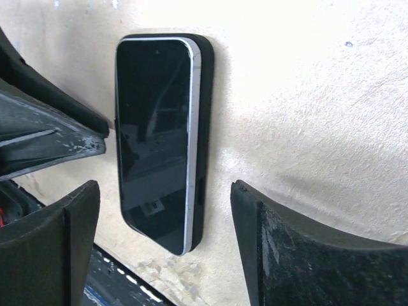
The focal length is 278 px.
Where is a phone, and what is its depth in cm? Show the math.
Location: (154, 127)
Edge pixels: (164, 34), (164, 249)
Span in the image = 249 - 34 = 215 px
True span ~ 14.9 cm
Distance = focal length * true span / span in the image = 278 * 14.9 / 215 = 19.3 cm
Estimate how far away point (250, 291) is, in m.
0.12
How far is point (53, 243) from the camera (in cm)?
8.9
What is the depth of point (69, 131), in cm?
18.5
